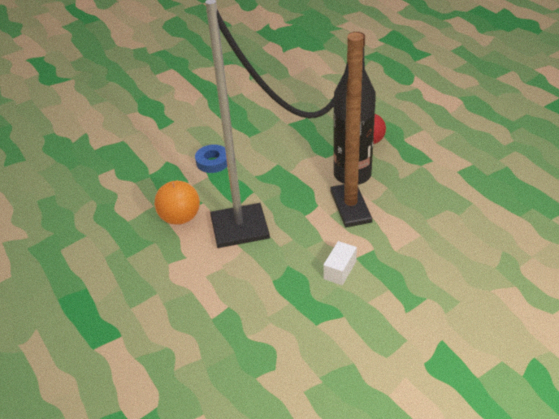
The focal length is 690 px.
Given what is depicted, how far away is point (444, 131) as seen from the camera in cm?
145.5

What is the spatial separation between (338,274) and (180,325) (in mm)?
271

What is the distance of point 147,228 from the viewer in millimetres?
1286

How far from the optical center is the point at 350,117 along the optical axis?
3.761 feet

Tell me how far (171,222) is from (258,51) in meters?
0.647

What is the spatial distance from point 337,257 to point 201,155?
40.5cm

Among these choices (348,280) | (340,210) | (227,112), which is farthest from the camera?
(340,210)

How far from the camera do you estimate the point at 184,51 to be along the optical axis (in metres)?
1.749

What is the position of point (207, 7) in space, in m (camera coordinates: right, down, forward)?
(-0.100, -0.282, 0.972)

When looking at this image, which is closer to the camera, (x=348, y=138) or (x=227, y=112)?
(x=227, y=112)

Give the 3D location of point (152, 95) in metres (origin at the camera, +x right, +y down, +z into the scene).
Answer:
(-0.294, -0.264, 1.611)

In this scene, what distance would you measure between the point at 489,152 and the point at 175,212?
0.645 metres

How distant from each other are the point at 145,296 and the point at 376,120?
58.3 centimetres

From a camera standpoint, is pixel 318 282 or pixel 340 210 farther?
pixel 340 210

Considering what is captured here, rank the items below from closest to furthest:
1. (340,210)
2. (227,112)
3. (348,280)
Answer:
(227,112) < (348,280) < (340,210)

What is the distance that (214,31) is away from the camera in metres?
0.995

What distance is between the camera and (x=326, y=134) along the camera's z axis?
147.0 cm

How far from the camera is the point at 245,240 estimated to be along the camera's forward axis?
1.238 m

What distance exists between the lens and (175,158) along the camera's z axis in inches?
56.47

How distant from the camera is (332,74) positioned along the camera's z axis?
5.380ft

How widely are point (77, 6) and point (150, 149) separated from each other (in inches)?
28.74

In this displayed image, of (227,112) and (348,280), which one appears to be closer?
(227,112)

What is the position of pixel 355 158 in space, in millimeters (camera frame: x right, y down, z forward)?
(133, -89, 1206)
